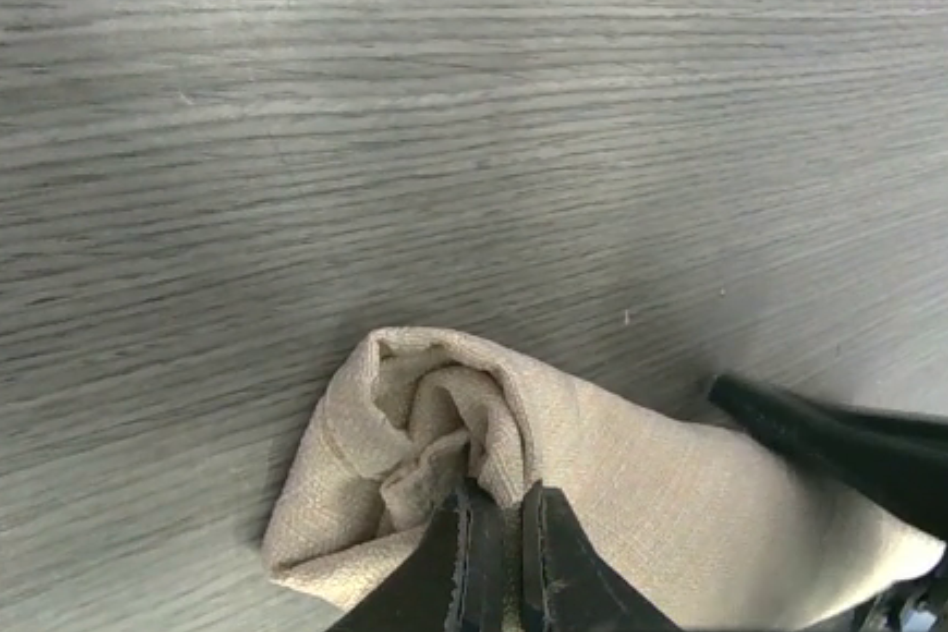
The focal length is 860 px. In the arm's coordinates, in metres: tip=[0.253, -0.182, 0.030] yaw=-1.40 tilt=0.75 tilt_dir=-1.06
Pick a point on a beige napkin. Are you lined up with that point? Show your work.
Beige napkin: pixel (735, 541)
Spot straight below the gripper: (437, 436)
Error right in the picture ≈ 0.053 m
Error up in the picture ≈ -0.036 m
Picture right, in the arm's axes = (cos(yaw), sin(yaw)) = (cos(-1.40), sin(-1.40)) = (0.170, -0.985)
Picture up, in the arm's axes = (-sin(yaw), cos(yaw)) = (0.985, 0.170)
Move = error right × picture right + error up × picture up = 0.053 × (0.170, -0.985) + (-0.036) × (0.985, 0.170) = (-0.026, -0.058) m
New position = tip + move = (0.253, -0.182) + (-0.026, -0.058) = (0.227, -0.240) m
Length of the move = √((-0.026)² + (-0.058)²) = 0.064 m
Lined up (within 0.02 m)? 0.064 ≥ 0.02, so no
